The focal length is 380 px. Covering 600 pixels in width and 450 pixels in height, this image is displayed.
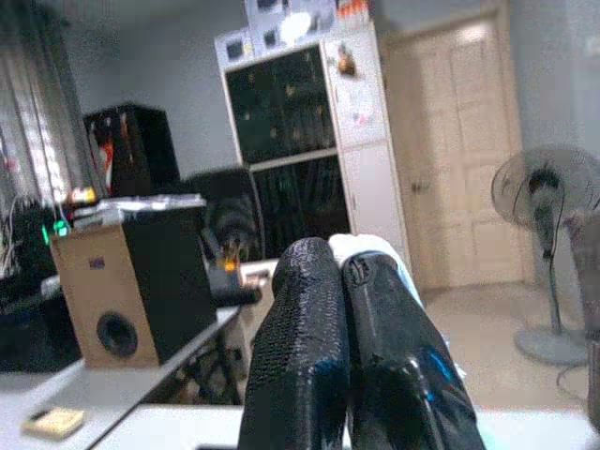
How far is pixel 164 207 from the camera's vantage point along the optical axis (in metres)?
1.009

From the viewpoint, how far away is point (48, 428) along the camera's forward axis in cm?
70.1

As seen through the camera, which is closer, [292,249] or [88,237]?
[292,249]

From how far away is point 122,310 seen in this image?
0.877 meters

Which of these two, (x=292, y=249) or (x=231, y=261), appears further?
(x=231, y=261)

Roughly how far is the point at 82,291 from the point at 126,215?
206 mm

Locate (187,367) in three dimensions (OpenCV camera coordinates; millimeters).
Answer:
(-269, 330, 909)

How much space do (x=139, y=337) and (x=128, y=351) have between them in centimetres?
4.9

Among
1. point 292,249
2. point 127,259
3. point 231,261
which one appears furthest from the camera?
point 231,261

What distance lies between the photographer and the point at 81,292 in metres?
0.904

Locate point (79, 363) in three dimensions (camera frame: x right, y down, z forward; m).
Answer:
(-0.566, 0.342, 0.975)

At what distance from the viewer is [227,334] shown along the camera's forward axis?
3.873 feet

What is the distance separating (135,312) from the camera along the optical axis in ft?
2.840

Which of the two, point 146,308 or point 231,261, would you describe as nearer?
point 146,308

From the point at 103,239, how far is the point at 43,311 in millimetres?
249

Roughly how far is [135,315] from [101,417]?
8.50 inches

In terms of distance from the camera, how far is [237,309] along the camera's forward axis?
117.7cm

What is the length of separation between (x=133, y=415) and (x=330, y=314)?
0.800 meters

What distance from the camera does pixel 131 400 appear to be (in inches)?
30.26

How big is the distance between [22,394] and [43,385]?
0.040 meters

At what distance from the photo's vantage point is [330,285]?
75 millimetres

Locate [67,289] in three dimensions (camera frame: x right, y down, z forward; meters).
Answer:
(-0.562, 0.143, 0.916)

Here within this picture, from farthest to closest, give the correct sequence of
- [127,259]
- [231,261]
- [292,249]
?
1. [231,261]
2. [127,259]
3. [292,249]
